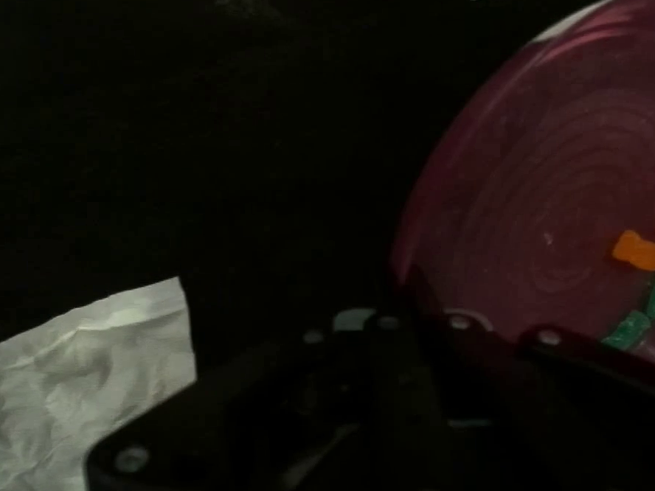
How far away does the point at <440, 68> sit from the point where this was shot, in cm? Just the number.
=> 37.4
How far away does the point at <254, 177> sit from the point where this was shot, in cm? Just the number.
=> 33.9
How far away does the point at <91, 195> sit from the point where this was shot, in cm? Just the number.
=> 29.5
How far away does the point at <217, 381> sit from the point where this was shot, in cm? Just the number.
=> 10.3
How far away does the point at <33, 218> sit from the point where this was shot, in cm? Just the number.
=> 28.5
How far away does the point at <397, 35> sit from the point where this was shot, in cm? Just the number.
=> 34.8
